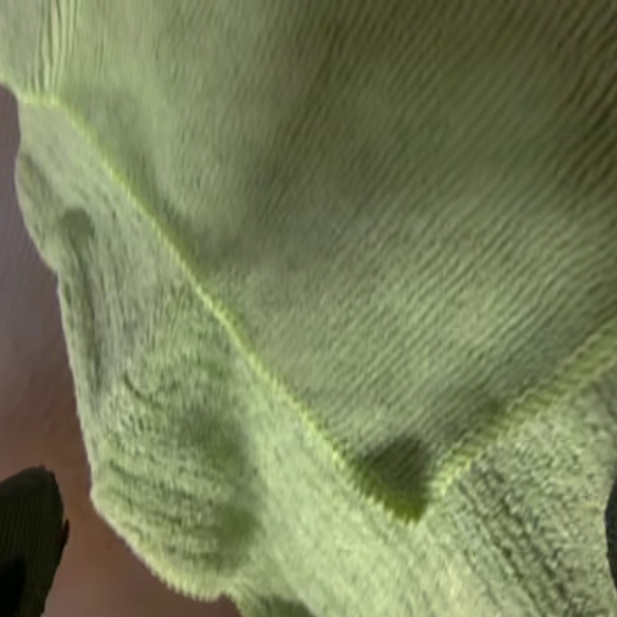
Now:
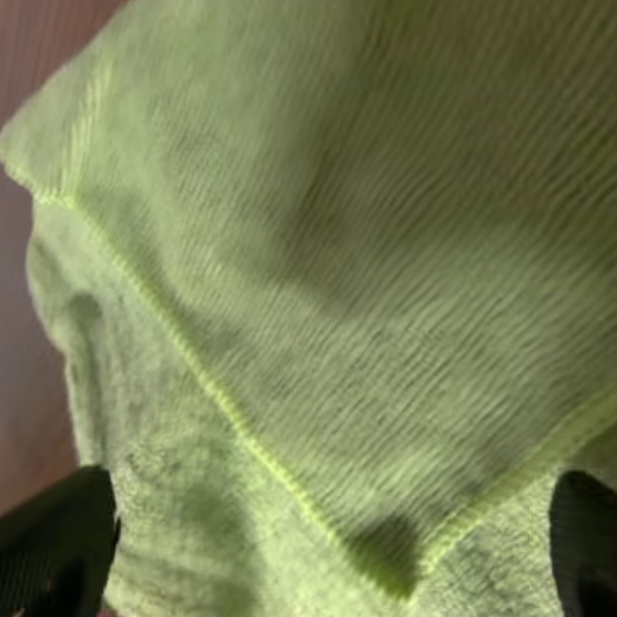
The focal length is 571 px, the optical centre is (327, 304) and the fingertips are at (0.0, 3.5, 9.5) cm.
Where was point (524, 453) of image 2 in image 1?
[555, 365]
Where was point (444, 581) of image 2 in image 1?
[456, 503]
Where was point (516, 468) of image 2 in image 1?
[544, 382]
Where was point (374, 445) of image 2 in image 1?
[385, 360]
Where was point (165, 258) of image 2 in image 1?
[158, 160]
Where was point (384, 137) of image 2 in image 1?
[401, 10]
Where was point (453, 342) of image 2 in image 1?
[477, 245]
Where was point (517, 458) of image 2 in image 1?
[547, 371]
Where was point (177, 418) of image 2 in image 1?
[175, 334]
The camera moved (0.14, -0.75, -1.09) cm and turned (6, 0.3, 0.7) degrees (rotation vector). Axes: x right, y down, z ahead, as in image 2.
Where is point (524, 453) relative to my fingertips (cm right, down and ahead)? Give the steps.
Same point in image 1: (555, 365)
Lens distortion: small
Without the rotation = (555, 365) rotated by (-6, -0.3, -0.7) degrees = (556, 423)
Shift in x = 556 − 524 = 32 px
Pixels from centre = 556 − 327 = 229 px
Depth = (focal length × move right − pixels from centre × move ahead) / shift = (571 × 0.14 − 229 × (-1.09)) / 32 = (79.94 − (-249.61)) / 32 = 329.55 / 32 = 10.3 cm
Right of the camera = (x − centre x) × depth / focal length = (524 − 327) × 10.3 / 571 = 3.6 cm
Down from the camera = (y − centre y) × depth / focal length = (453 − 304) × 10.3 / 571 = 2.7 cm
Offset = (right, down, depth) − fingertips = (3.6, 2.7, 10.3) − (0.0, 3.5, 9.5) = (3.6, -0.8, 0.8) cm
If I closed now, would that point be between the fingertips? maybe
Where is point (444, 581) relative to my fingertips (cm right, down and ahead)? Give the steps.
Same point in image 1: (456, 503)
Lens distortion: small
Without the rotation = (456, 503) rotated by (-6, -0.3, -0.7) degrees = (461, 571)
Shift in x = 461 − 444 = 17 px
Pixels from centre = 461 − 327 = 134 px
Depth = (focal length × move right − pixels from centre × move ahead) / shift = (571 × 0.14 − 134 × (-1.09)) / 17 = (79.94 − (-146.06)) / 17 = 226 / 17 = 13.3 cm
Right of the camera = (x − centre x) × depth / focal length = (444 − 327) × 13.3 / 571 = 2.7 cm
Down from the camera = (y − centre y) × depth / focal length = (581 − 304) × 13.3 / 571 = 6.5 cm
Offset = (right, down, depth) − fingertips = (2.7, 6.5, 13.3) − (0.0, 3.5, 9.5) = (2.7, 3.0, 3.8) cm
If I closed now, would that point be between the fingertips? no
